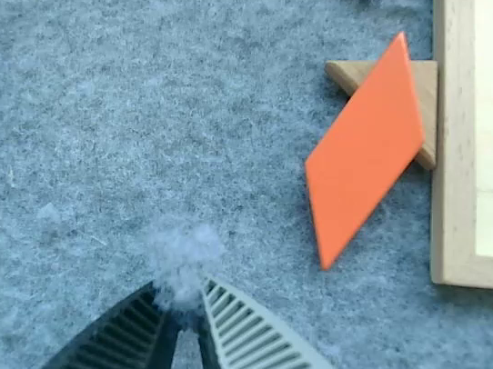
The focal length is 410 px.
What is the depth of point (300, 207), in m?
0.129
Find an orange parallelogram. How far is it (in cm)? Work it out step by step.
Position in the image: (374, 139)
Edge pixels: (330, 127), (398, 176)
Span in pixels = sqrt((398 - 330)^2 + (176 - 127)^2) = 84 px
True span ≈ 2.3 cm
Depth = focal length * true span / span in pixels = 410 * 2.3 / 84 = 11.2 cm
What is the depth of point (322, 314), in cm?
12.5
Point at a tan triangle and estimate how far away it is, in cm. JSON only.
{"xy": [347, 74], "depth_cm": 12.7}
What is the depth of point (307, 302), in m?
0.125
